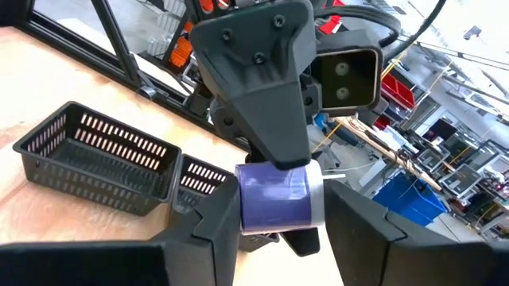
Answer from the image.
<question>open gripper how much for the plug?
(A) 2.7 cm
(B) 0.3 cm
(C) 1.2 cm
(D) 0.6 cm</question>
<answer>A</answer>
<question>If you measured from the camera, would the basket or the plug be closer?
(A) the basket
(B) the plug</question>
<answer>B</answer>
